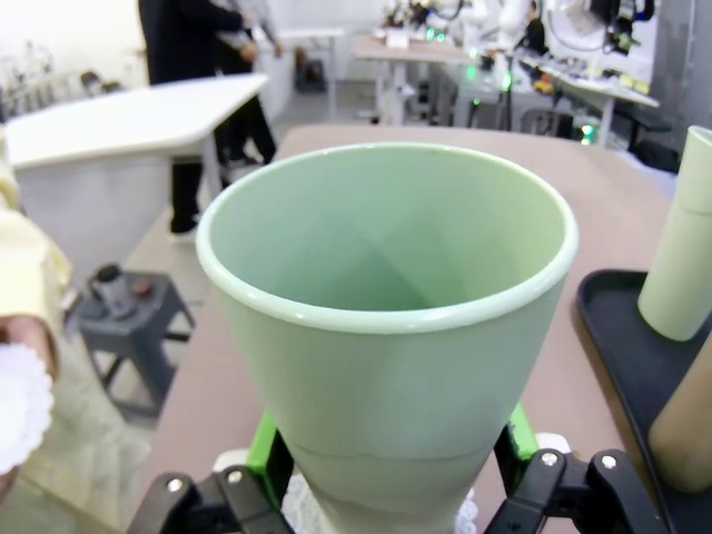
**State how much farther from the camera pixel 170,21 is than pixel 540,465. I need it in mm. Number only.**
1089

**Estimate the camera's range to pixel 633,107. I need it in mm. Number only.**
2212

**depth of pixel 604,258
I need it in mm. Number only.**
357

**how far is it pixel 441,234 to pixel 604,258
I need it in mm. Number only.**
332

